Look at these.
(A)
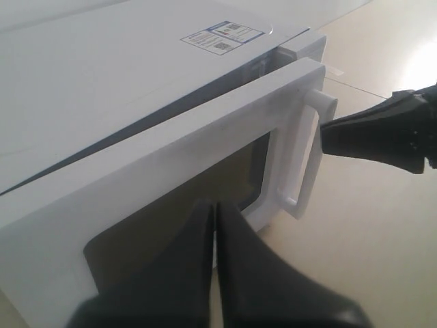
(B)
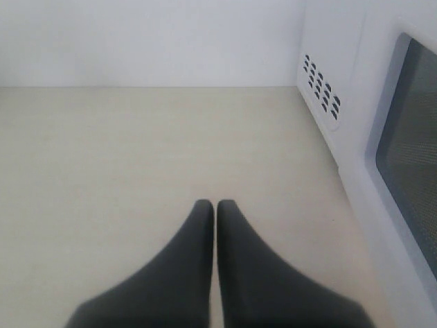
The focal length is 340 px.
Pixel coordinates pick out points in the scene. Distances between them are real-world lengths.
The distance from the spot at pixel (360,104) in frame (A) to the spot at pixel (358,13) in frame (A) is 0.61 m.
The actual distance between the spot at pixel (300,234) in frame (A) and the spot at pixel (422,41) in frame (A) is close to 0.82 m.
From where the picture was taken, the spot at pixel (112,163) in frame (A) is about 0.22 m away.
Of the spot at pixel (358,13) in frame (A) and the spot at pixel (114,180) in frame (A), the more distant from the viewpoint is the spot at pixel (358,13) in frame (A).
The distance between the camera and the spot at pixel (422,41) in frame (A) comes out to 0.98 m.
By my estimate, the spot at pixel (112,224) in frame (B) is 0.34 m from the camera.
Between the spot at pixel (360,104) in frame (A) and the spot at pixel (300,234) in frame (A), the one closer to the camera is the spot at pixel (300,234) in frame (A).
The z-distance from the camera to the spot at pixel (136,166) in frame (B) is 0.42 m.
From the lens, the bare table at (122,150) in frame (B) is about 0.45 m away.
